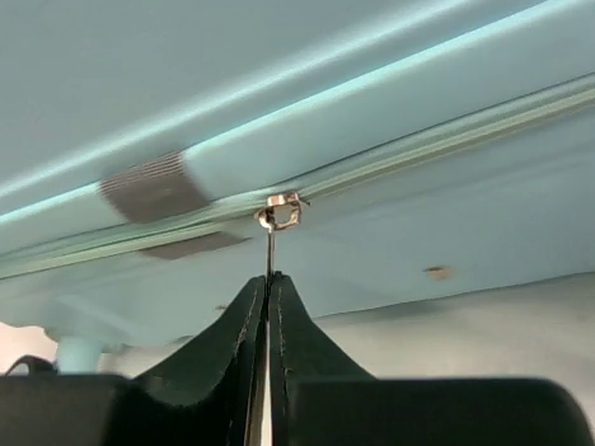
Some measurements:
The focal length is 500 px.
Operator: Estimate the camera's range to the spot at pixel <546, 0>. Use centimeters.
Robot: 11.0 cm
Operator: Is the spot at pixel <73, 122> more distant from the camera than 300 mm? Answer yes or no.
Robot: No
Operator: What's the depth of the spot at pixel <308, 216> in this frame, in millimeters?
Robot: 174 mm
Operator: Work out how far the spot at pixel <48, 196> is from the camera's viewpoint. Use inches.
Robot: 6.8 in
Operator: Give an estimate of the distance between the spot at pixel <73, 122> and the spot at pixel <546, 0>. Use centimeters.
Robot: 12.8 cm
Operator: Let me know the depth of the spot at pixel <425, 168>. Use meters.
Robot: 0.151 m
